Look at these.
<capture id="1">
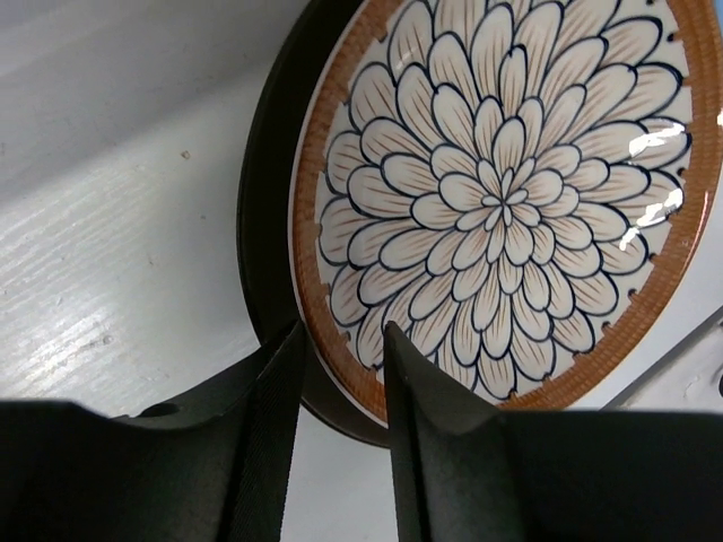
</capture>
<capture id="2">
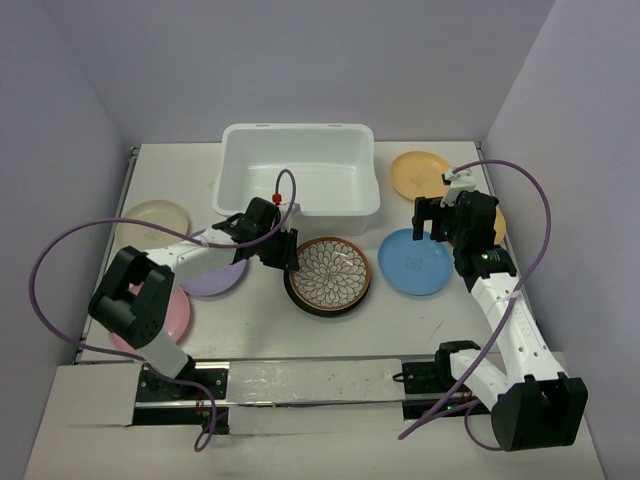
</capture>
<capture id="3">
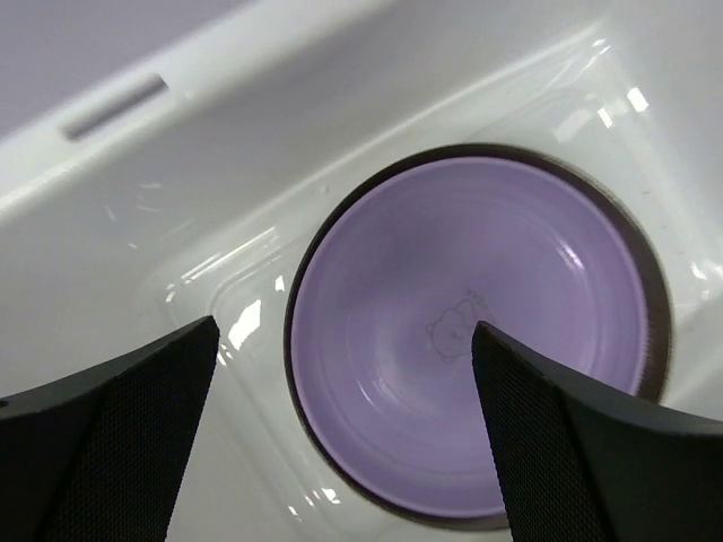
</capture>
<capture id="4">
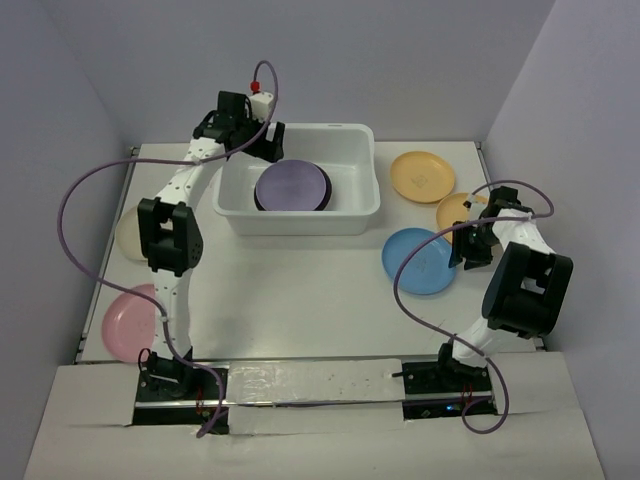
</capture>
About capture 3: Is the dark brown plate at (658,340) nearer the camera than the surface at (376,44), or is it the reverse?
surface at (376,44)
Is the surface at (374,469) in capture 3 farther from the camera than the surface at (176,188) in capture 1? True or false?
true
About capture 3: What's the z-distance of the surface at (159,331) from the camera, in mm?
283
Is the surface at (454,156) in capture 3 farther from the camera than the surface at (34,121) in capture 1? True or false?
true
